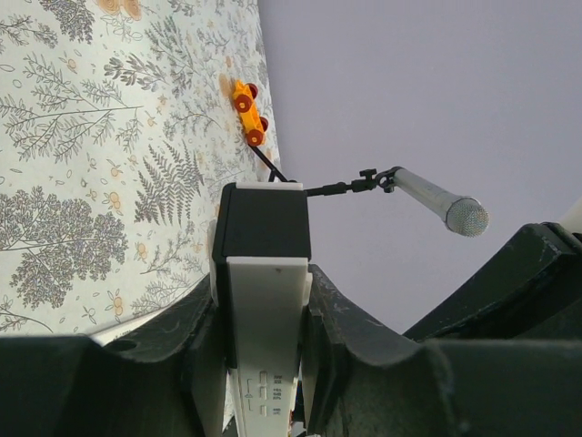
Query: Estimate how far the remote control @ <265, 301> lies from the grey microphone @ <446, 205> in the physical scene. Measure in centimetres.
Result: 45.3 centimeters
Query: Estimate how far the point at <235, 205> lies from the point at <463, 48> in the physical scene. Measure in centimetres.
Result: 81.8 centimeters
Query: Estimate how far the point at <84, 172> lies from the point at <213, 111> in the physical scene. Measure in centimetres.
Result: 28.4 centimeters
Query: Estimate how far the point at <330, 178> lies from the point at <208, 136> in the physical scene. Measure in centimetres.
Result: 38.4 centimeters
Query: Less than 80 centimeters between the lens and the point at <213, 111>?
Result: yes
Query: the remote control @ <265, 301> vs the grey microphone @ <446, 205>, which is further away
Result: the grey microphone
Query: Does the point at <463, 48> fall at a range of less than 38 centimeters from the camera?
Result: no
